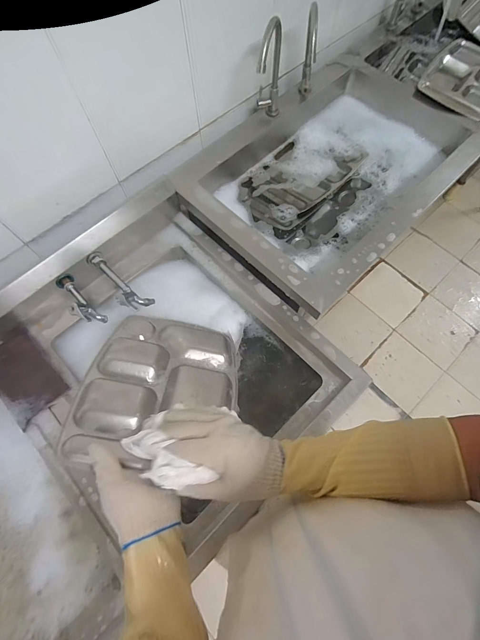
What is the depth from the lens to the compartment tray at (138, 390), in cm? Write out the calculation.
Edge pixels: (62, 426), (238, 365)
Actual size across the view ≈ 33.6 cm
Apparent size = √((238 - 62)² + (426 - 365)²) = 186 px
Focal length ≈ 320 px
Depth = focal length · actual size / apparent size = 320 · 33.6 / 186 = 57.8 cm
